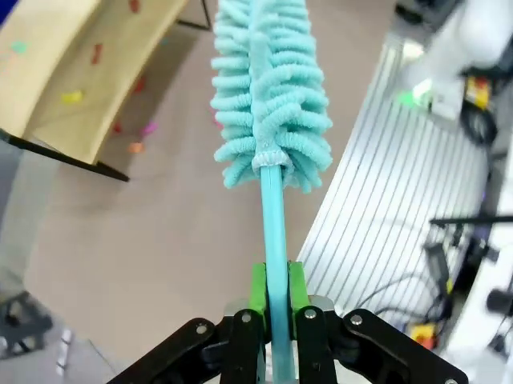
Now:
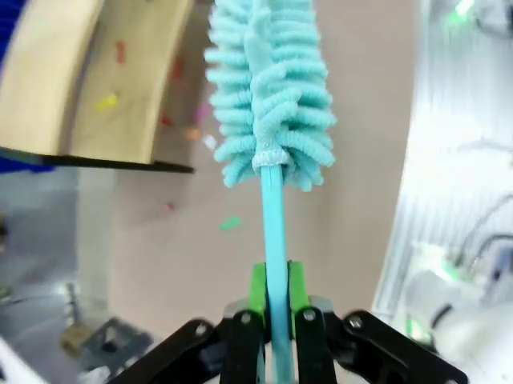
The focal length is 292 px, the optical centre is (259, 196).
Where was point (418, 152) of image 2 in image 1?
[333, 215]
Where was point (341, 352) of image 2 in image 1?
on the gripper
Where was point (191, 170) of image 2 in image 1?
[127, 179]
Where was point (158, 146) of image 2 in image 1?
[103, 149]
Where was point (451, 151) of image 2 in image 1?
[364, 221]
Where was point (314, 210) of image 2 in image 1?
[221, 244]
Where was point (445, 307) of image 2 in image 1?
hidden
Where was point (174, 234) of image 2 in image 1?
[96, 230]
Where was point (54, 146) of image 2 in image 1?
[20, 132]
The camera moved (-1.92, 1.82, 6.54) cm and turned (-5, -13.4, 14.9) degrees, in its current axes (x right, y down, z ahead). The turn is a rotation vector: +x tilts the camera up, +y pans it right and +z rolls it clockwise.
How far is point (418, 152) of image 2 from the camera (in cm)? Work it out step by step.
Match in image 1: (333, 215)
Lens distortion: too large to triangulate
Depth by eye ~ 60.1 cm
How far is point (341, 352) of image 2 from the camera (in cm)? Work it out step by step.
Match in image 1: it moves with the camera, so can't triangulate
Depth by eye ~ 10.0 cm
